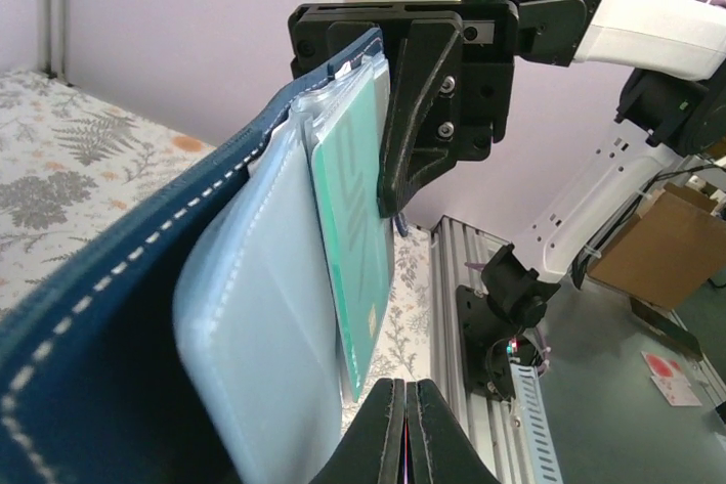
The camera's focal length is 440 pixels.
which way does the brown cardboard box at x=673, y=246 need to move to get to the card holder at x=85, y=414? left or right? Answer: left
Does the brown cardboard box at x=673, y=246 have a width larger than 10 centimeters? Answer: yep
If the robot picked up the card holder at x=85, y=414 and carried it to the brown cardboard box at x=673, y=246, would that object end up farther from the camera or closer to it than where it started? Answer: farther
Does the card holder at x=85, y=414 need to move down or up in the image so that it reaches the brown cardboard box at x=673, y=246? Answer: up
